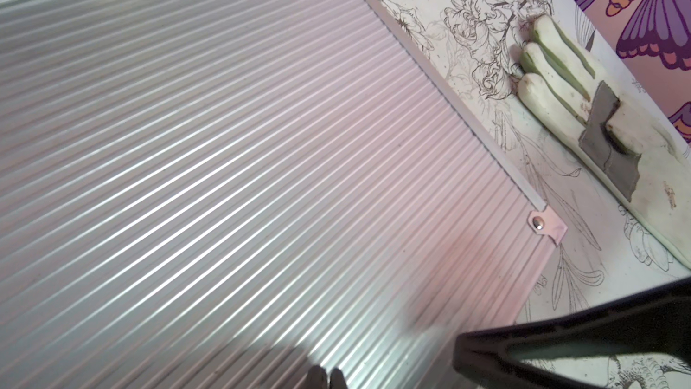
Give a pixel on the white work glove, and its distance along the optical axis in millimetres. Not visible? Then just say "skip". x=594, y=128, 305 mm
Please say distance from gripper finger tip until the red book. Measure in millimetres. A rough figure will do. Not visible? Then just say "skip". skip
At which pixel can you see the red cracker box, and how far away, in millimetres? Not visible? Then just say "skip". skip
